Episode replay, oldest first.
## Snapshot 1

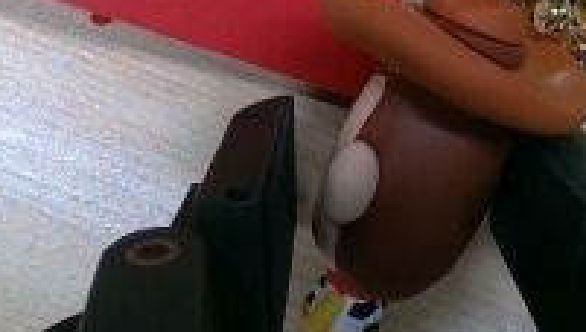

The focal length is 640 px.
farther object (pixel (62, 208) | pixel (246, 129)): pixel (62, 208)
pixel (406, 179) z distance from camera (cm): 8
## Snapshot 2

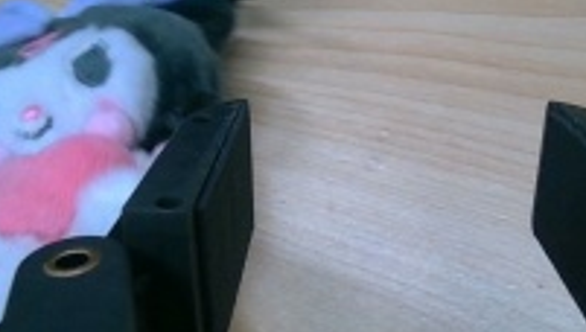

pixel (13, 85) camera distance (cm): 15
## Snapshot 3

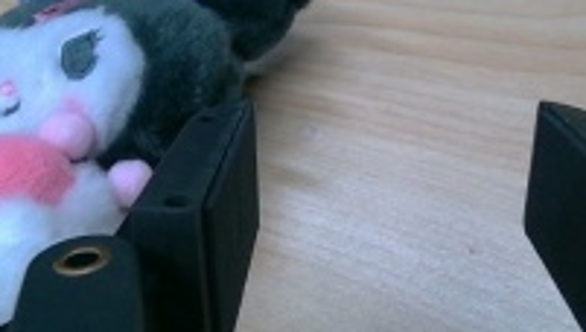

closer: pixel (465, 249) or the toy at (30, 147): toy at (30, 147)
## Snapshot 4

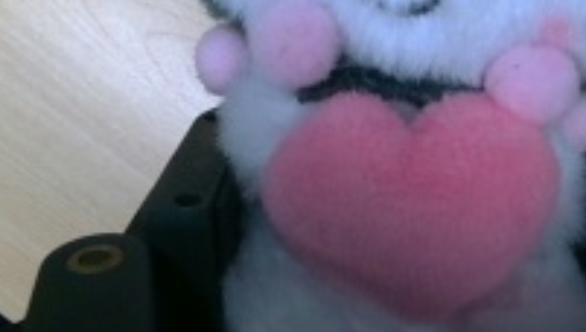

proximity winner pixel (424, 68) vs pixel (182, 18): pixel (424, 68)
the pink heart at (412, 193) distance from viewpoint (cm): 6
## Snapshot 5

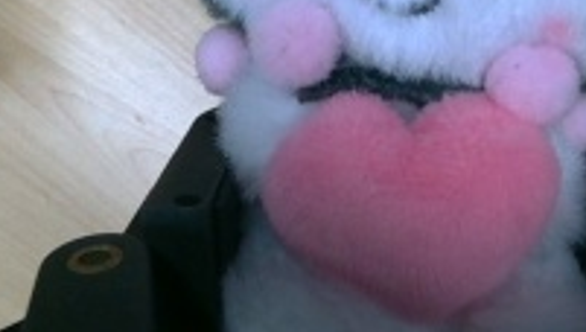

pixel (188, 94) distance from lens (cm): 29
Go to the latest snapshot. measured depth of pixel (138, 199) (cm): 30
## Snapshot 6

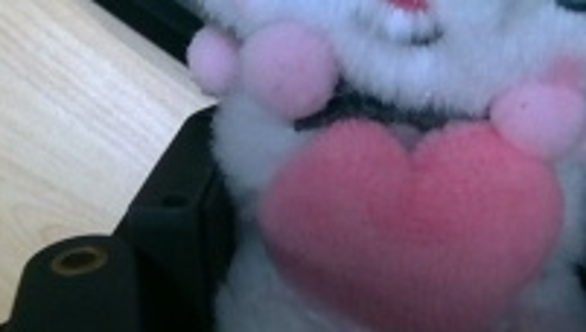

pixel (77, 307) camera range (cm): 6
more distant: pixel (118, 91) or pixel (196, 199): pixel (118, 91)
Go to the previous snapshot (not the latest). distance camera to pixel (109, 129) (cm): 30
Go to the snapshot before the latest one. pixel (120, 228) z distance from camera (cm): 30
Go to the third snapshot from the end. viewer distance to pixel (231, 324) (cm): 8
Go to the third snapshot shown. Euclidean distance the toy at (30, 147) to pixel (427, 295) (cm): 9
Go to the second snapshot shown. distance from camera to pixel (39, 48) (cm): 16
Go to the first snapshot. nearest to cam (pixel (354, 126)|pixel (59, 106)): pixel (354, 126)
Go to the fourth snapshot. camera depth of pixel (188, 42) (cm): 24
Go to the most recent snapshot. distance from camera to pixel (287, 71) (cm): 6
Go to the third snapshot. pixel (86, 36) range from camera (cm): 14
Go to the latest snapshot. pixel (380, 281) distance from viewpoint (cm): 6
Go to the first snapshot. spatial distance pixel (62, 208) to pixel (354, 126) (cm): 6
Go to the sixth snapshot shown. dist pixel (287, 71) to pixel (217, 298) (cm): 3
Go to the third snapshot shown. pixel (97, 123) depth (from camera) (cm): 13
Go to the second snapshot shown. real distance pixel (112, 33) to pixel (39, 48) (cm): 2
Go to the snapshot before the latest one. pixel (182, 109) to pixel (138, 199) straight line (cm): 5
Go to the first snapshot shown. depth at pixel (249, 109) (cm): 11
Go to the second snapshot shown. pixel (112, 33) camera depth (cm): 15
